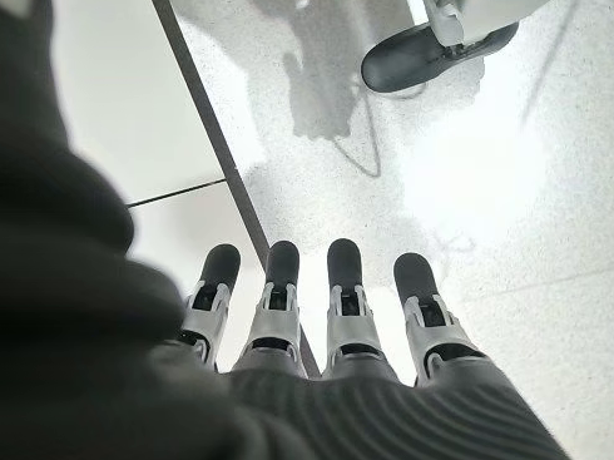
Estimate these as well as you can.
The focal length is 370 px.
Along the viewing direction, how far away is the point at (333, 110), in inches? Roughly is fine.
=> Roughly 22 inches.
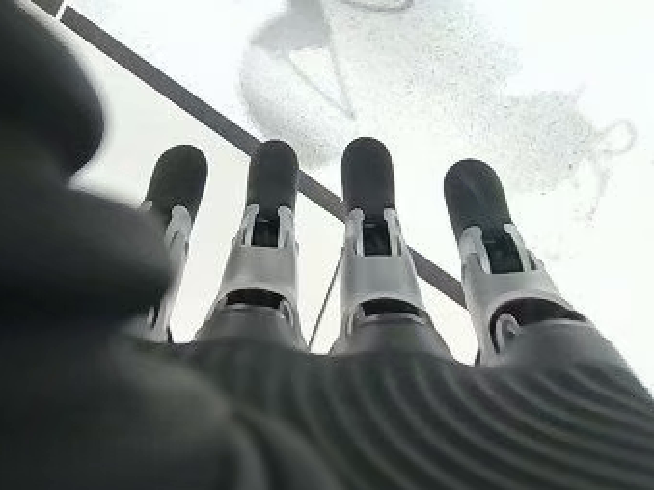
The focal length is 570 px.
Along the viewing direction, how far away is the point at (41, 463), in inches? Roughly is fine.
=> Roughly 2 inches.
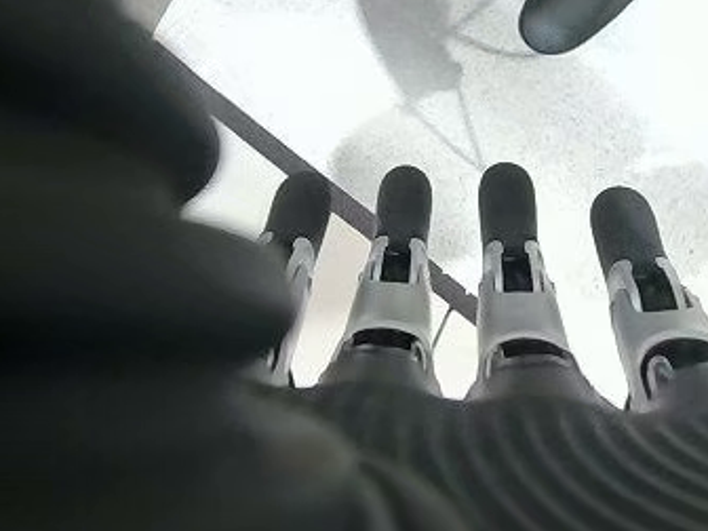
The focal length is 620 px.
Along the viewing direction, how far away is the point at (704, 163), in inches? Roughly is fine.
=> Roughly 20 inches.
